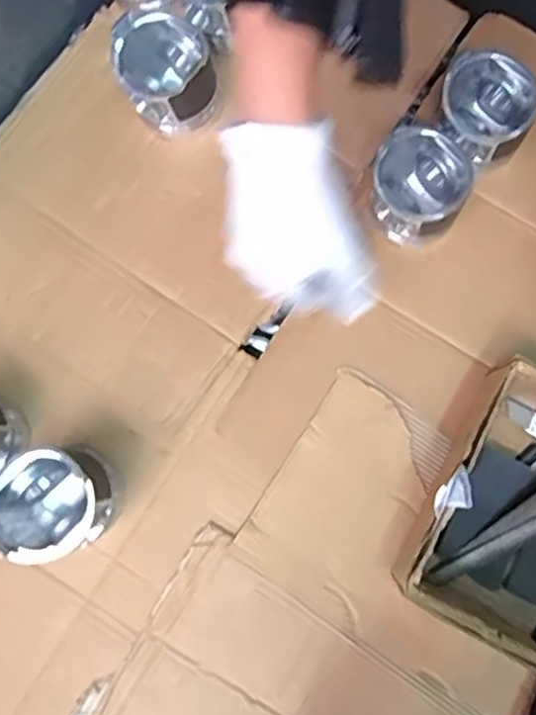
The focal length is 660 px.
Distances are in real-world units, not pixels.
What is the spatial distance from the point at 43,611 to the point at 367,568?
27.8cm

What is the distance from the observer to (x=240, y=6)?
13.47 inches

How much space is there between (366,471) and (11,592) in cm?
32.1

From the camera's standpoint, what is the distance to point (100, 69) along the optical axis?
2.216 ft

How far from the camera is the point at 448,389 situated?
0.585 metres

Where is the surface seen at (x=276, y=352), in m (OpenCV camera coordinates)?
(0.009, -0.005, 0.605)

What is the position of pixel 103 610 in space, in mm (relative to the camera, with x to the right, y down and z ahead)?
(-137, 213, 585)

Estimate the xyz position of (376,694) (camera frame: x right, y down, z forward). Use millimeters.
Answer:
(92, 281, 557)

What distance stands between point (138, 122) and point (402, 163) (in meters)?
0.261

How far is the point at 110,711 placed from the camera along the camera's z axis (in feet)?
1.865

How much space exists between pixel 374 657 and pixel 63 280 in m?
0.432

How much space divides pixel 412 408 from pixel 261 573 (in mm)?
192

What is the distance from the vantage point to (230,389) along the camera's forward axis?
604mm

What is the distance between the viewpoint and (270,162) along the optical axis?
14.81 inches

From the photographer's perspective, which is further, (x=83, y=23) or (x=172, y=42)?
(x=83, y=23)

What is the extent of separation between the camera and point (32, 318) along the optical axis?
24.63 inches

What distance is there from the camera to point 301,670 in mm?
565

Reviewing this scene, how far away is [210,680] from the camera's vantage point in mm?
569

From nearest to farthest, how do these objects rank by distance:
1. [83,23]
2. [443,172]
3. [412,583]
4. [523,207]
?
[412,583]
[443,172]
[523,207]
[83,23]

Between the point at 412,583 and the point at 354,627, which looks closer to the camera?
the point at 412,583

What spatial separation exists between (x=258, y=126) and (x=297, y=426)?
0.296 metres

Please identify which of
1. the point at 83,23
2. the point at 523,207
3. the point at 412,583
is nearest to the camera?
the point at 412,583
